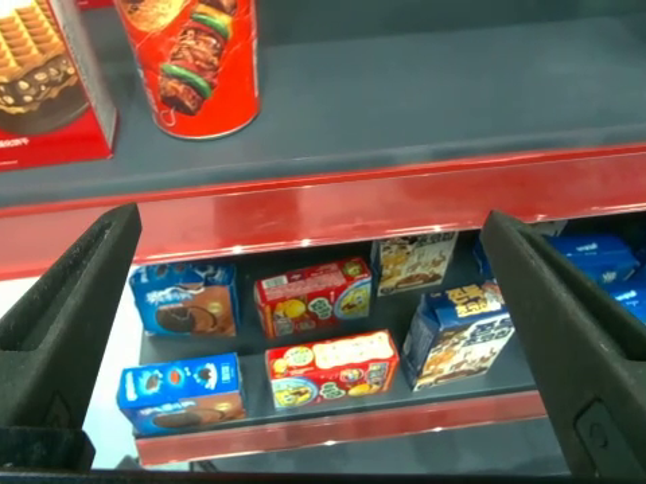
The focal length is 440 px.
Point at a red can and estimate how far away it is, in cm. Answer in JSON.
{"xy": [193, 35], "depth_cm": 21.7}
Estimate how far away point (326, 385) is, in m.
0.55
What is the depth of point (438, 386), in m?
0.58
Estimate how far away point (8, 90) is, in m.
0.21
